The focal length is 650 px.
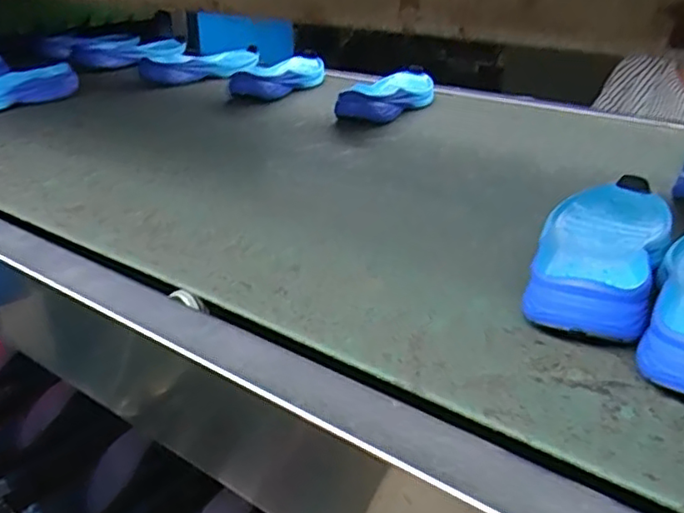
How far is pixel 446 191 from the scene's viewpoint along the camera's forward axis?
0.677 m

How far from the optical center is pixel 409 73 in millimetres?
1017

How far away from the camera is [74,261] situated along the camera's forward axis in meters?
0.507

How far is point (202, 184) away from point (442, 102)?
46.0cm

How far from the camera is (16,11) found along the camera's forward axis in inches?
39.06

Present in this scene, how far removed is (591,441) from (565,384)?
5.0cm

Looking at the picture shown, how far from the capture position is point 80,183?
67.4cm

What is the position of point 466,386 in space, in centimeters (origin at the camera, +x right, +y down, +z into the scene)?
(7.4, 7.7, 38.3)

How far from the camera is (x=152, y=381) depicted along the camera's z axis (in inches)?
33.12

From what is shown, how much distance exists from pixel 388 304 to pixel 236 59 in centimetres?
84.0

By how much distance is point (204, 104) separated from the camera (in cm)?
96.9

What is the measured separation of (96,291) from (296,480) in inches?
16.97

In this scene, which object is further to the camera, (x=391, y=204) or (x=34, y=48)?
(x=34, y=48)

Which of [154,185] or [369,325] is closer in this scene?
[369,325]

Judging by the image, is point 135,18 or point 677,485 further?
point 135,18

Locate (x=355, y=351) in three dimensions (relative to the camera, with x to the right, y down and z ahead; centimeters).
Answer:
(0.8, 6.1, 41.5)

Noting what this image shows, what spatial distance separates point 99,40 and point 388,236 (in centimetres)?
86.4

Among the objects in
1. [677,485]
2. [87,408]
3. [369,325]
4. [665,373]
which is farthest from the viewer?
[87,408]

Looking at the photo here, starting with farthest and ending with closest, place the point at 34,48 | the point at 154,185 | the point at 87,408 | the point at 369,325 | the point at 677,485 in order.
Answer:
1. the point at 34,48
2. the point at 87,408
3. the point at 154,185
4. the point at 369,325
5. the point at 677,485

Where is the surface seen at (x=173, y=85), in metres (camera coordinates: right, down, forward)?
(-0.276, -0.281, 1.067)

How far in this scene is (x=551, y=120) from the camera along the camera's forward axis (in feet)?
2.942

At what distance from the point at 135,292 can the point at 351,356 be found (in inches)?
6.78

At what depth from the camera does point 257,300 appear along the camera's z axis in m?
0.473
